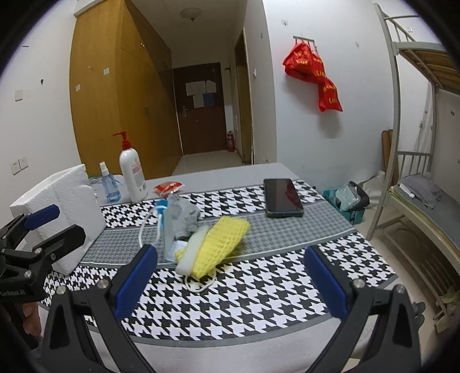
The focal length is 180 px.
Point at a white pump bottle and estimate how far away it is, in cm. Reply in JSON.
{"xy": [131, 174], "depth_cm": 40.8}
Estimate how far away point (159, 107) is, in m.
2.292
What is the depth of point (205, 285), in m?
0.215
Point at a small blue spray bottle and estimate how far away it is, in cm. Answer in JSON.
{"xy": [109, 186], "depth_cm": 44.7}
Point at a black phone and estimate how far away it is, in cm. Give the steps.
Position in the image: (282, 197)
Endpoints: (264, 198), (299, 196)
Apparent span = √((299 - 264)² + (198 - 196)²) = 35 px
Actual span ≈ 7.9 cm
Depth = focal length × actual span / apparent span = 180 × 7.9 / 35 = 40.6 cm
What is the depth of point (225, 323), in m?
0.163
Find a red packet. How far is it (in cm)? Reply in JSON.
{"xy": [168, 186], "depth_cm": 45.6}
